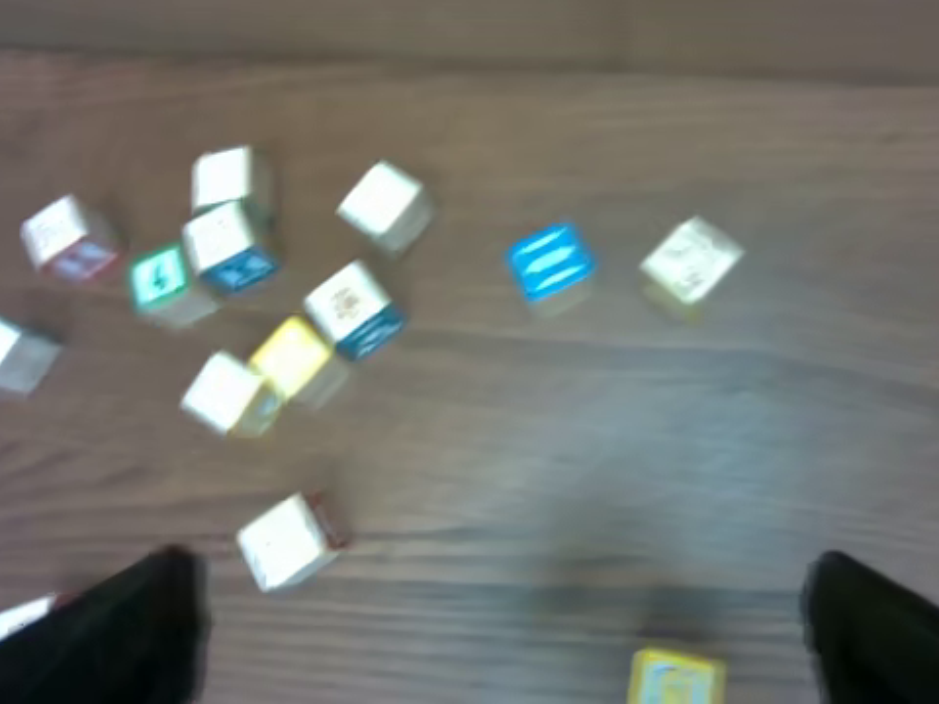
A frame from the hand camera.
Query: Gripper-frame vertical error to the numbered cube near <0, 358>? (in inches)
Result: down: 2.7in
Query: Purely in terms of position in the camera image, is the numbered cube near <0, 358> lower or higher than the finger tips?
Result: higher
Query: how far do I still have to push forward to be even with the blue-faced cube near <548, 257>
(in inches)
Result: about 8.3in
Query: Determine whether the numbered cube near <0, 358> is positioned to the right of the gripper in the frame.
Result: nope
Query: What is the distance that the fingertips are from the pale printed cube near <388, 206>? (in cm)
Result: about 25.1cm
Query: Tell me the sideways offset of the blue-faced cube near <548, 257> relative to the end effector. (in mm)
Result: right: 12mm
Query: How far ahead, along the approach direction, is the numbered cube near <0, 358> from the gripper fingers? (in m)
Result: about 0.220m
